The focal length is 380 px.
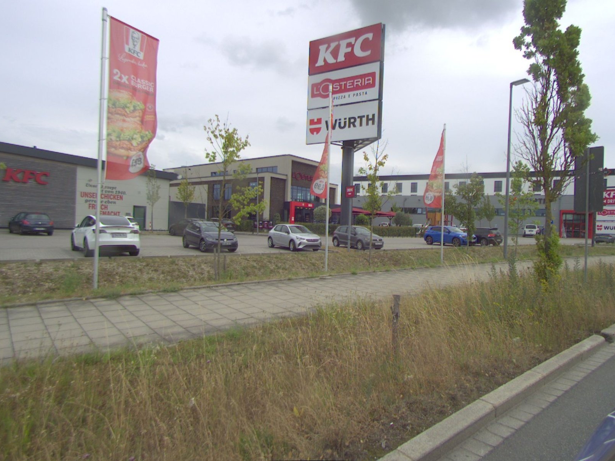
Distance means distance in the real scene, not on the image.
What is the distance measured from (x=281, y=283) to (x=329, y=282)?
1098 millimetres

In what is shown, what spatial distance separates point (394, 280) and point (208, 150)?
7.46 metres

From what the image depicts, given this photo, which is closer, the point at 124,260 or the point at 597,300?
the point at 597,300

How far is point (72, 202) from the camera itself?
106ft

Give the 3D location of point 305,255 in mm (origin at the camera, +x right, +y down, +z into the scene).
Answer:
(-68, 1221, 19183)

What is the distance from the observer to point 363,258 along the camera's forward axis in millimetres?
20824

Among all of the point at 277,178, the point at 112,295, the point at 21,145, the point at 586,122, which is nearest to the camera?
the point at 112,295

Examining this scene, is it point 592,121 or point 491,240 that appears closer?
point 592,121

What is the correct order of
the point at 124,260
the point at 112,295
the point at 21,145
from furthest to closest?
the point at 21,145 > the point at 124,260 > the point at 112,295

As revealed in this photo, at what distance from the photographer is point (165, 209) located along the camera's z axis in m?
39.0

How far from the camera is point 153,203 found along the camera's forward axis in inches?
1280

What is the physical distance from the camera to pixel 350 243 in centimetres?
2439

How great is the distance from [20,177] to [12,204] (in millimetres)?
2066

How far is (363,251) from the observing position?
2218 centimetres

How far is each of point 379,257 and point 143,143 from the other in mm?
14302

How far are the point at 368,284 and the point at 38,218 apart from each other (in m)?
25.2

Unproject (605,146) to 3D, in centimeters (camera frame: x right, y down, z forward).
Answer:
(701, -191, 885)

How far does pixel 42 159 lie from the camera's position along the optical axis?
100 feet

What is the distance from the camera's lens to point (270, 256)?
18.1 m

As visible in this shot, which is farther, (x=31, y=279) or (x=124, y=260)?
(x=124, y=260)

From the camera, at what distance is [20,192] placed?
2951cm

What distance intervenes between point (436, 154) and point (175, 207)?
28623mm

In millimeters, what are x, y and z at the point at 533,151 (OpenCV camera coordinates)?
(4522, -1523, 7542)
